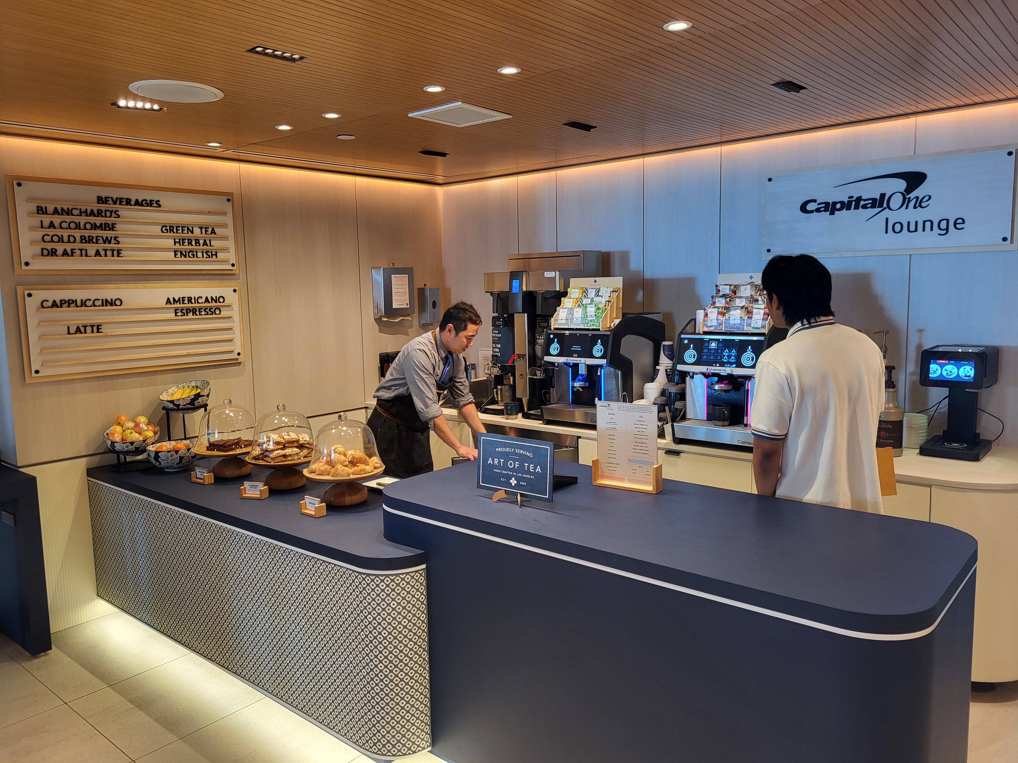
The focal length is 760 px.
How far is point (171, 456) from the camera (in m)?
3.541
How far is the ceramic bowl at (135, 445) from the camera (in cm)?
363.5
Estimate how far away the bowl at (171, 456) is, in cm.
359.7
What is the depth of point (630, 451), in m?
2.484
